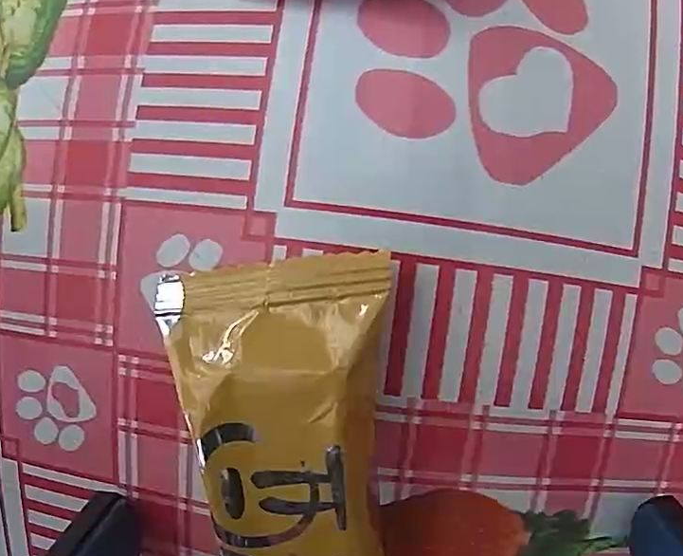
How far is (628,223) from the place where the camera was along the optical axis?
0.152m

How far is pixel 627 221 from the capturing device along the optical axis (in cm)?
15.2

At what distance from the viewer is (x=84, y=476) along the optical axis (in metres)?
0.170

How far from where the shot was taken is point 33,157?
6.25 inches

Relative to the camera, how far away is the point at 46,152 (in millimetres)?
158

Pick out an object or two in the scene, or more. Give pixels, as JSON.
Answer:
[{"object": "yellow packet", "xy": [297, 487]}]

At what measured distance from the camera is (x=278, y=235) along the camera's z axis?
157mm
